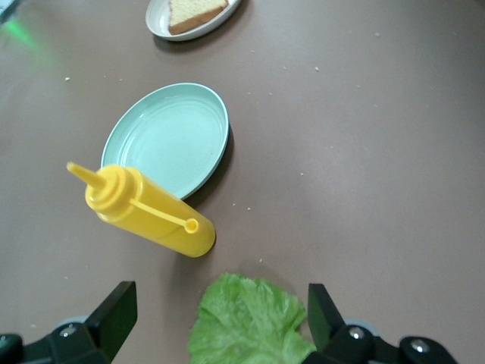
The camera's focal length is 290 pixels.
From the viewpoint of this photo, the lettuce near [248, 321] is 278 mm away.
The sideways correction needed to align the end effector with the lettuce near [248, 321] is 15 mm right.
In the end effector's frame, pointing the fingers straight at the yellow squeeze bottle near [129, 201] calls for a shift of 74 mm left and 40 mm up.
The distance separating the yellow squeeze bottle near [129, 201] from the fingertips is 103 mm.
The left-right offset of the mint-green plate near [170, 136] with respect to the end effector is 93 mm left.
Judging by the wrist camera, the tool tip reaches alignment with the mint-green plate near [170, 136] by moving up.
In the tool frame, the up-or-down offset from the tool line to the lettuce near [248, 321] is 85 mm down.
